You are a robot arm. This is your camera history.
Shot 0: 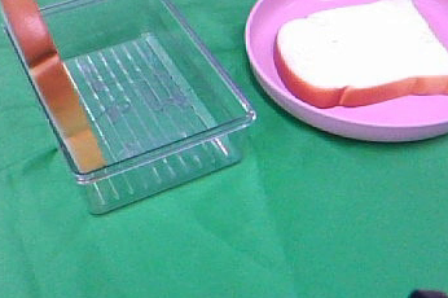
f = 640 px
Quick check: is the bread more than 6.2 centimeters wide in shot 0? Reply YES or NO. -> YES
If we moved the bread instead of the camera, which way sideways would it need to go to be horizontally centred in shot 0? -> Left
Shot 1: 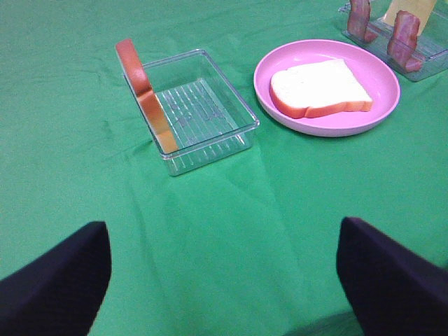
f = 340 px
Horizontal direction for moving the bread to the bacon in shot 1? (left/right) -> Right
